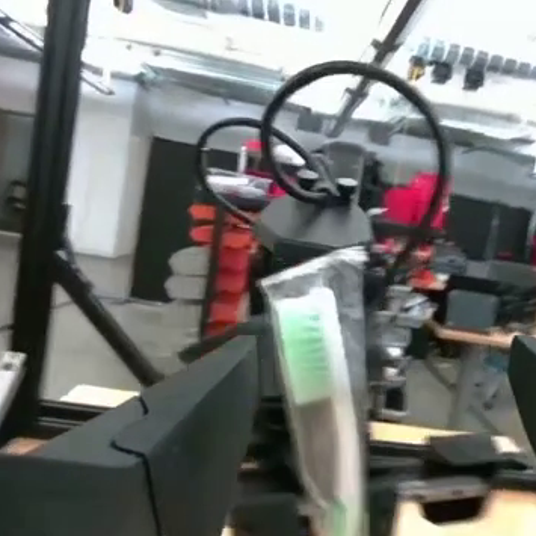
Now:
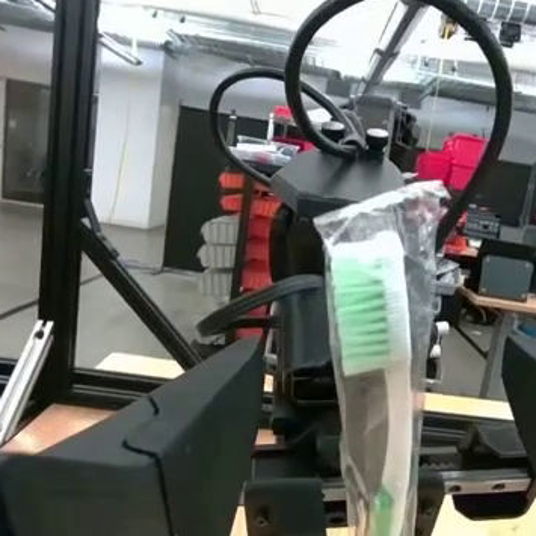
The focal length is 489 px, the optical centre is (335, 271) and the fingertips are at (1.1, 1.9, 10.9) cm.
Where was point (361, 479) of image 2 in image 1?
[319, 494]
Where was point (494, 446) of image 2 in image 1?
[447, 456]
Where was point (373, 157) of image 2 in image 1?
[343, 203]
